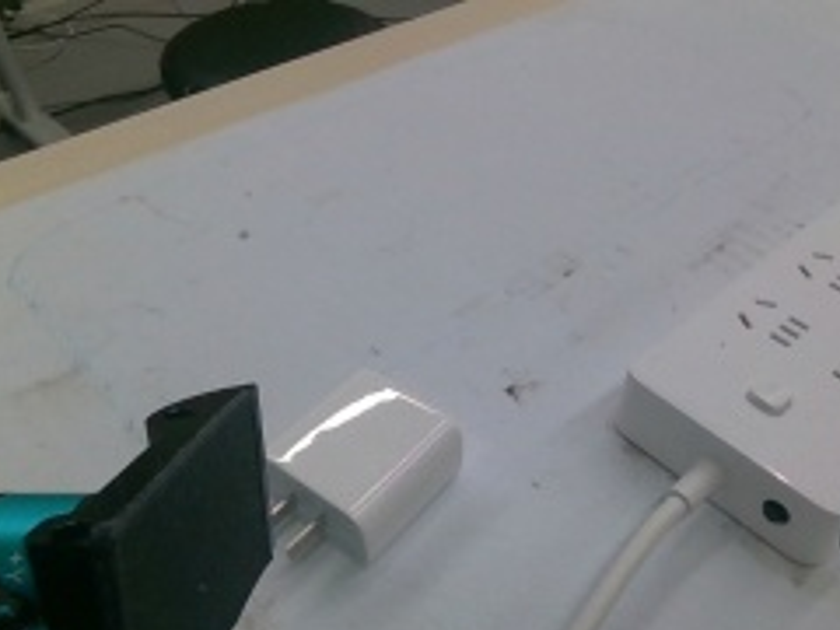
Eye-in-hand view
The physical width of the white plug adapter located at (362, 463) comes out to 2.2 in.
